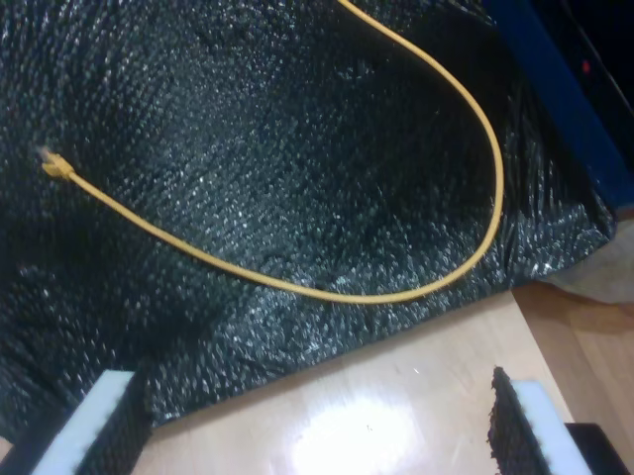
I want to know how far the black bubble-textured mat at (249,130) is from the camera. It's 54.6 cm away.
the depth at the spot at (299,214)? It's roughly 51.5 cm from the lens.
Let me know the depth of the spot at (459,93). Estimated at 57.2 cm.
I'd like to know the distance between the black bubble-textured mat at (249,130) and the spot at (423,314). Estimated: 22.5 cm.
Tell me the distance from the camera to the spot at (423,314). Roughly 48.5 cm.
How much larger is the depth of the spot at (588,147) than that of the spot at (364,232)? About 9.4 cm further away.
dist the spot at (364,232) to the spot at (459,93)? Somewhere around 17.2 cm.
